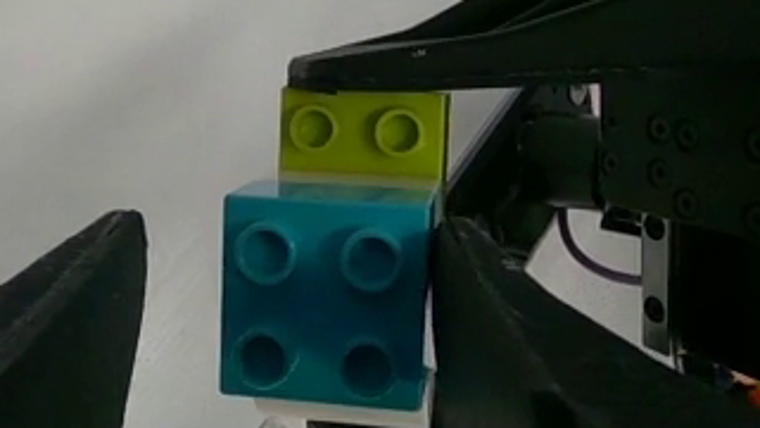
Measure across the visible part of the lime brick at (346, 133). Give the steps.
True size ≈ 3.2 cm
Endpoints: (280, 131), (448, 138)
Apparent size = sqrt((448 - 280)^2 + (138 - 131)^2) = 168 px
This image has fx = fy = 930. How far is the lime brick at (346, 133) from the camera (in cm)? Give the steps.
Depth = focal length * true size / apparent size = 930 * 3.2 / 168 = 17.7 cm
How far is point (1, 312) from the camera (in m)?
0.10
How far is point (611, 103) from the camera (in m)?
0.21
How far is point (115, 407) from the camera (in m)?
0.12
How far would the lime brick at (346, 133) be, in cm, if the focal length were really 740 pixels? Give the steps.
Depth = focal length * true size / apparent size = 740 * 3.2 / 168 = 14.1 cm
